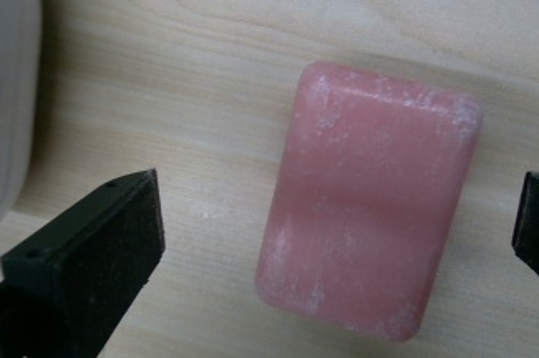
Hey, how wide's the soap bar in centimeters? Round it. 5 centimeters.
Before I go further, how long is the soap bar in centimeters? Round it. 7 centimeters.
